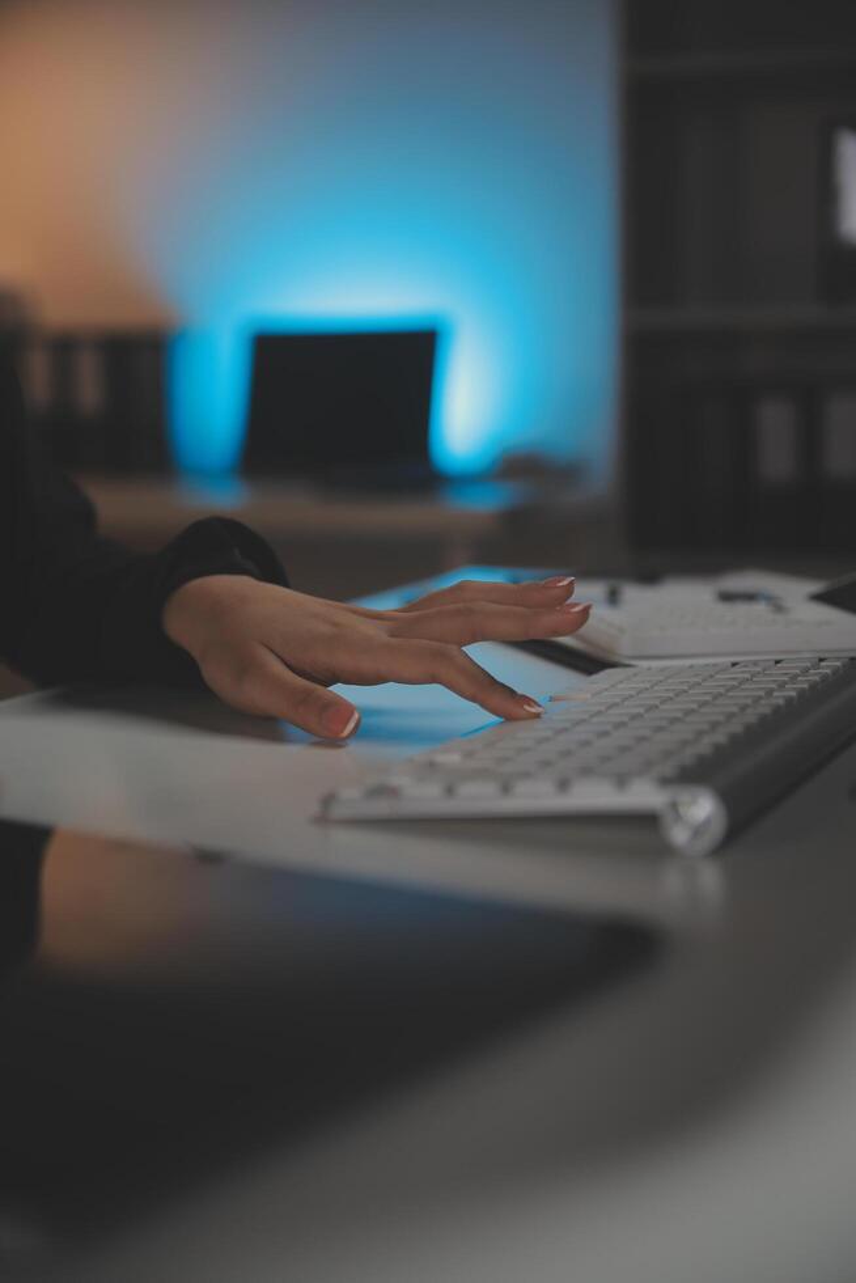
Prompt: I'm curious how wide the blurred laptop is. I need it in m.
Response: 0.31

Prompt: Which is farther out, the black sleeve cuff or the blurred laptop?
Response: blurred laptop

